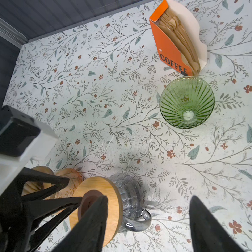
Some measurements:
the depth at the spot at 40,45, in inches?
Roughly 26.9 inches.
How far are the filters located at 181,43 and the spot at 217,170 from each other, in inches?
Roughly 9.8 inches.
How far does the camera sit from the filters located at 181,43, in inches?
Roughly 10.5 inches.
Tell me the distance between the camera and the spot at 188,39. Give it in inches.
Roughly 10.7 inches.
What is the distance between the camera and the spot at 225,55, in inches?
Roughly 11.6 inches.
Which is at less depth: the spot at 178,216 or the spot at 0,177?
The spot at 0,177.
